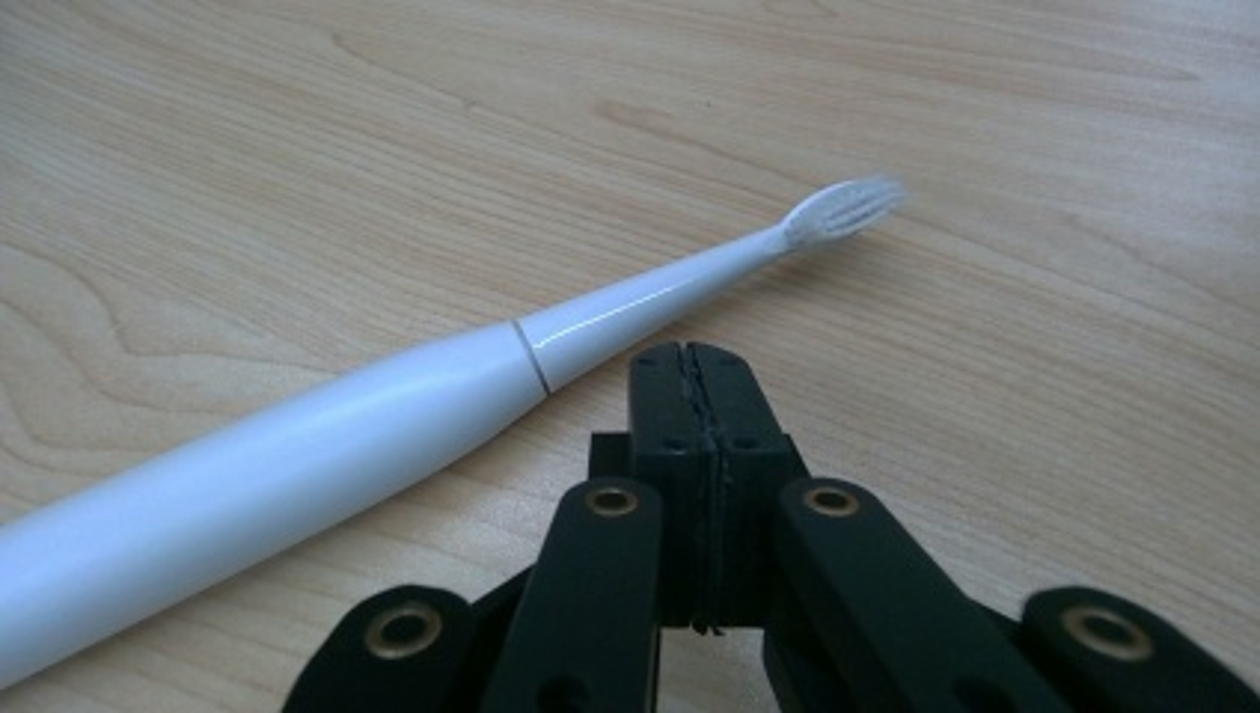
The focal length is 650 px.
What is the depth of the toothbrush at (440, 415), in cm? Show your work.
Real span ≈ 2.2 cm
Edges: (409, 352), (460, 456)
Apparent span = √((460 - 409)² + (456 - 352)²) = 116 px
Distance from the camera = focal length × real span / apparent span = 650 × 2.2 / 116 = 12.3 cm
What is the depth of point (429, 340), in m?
0.131
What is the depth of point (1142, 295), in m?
0.136
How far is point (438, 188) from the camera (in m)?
0.164
